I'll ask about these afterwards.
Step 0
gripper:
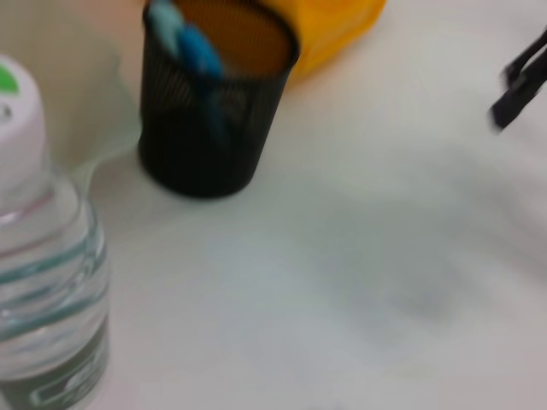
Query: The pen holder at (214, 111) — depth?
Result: approximately 27.4 cm
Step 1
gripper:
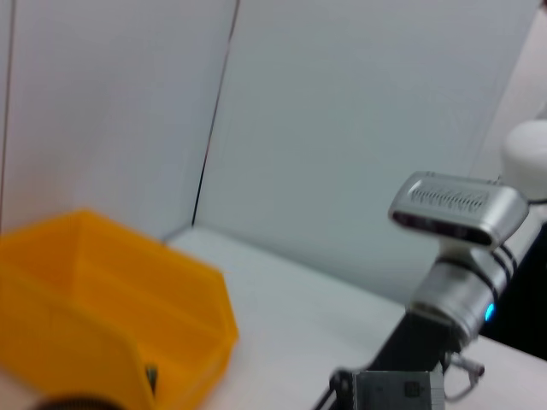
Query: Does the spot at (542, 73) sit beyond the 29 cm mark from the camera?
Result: yes
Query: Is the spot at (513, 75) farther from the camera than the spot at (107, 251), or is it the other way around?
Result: the spot at (513, 75)
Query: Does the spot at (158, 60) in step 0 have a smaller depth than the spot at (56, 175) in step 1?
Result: yes
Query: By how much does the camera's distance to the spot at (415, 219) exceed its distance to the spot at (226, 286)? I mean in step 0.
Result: approximately 6.5 cm
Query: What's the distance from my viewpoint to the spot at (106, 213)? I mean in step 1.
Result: approximately 66.4 cm
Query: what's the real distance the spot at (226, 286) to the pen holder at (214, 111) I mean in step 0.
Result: approximately 9.8 cm
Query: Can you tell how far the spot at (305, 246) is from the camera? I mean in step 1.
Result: approximately 87.3 cm
